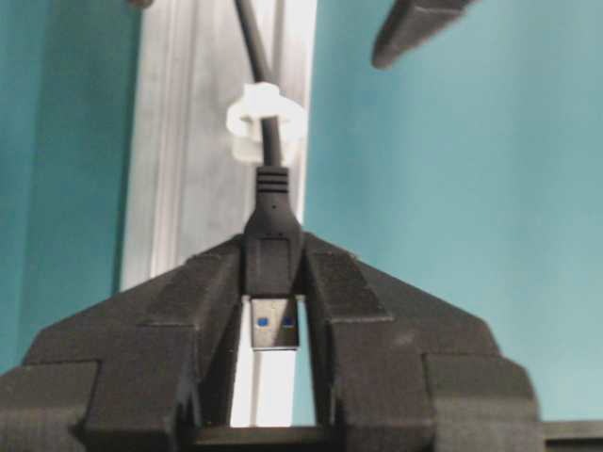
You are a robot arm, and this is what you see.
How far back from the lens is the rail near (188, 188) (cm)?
21.2 cm.
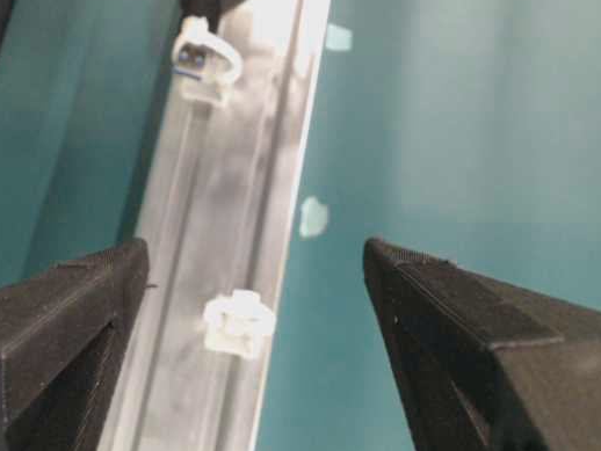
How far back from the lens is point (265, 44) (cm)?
32.8 cm.
